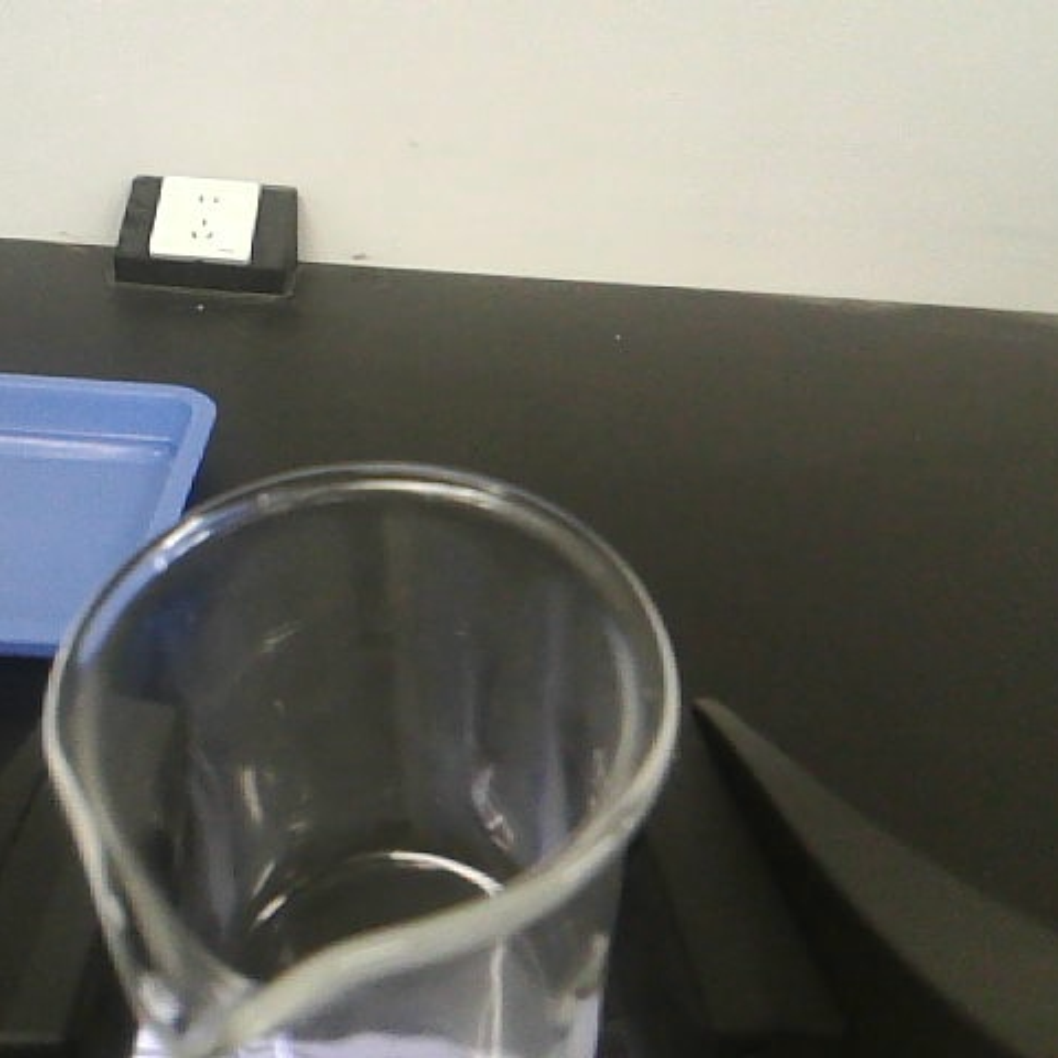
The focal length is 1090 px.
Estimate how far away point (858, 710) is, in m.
0.530
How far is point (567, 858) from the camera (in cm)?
8.4
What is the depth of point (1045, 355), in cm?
90.6
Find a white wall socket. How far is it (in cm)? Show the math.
Pixel: (203, 219)
Edge pixels: (155, 216), (254, 223)
Apparent span = √((254 − 155)² + (223 − 216)²) = 99 px
True span ≈ 8.6 cm
Distance from the camera = focal length × true span / apparent span = 1090 × 8.6 / 99 = 94.7 cm
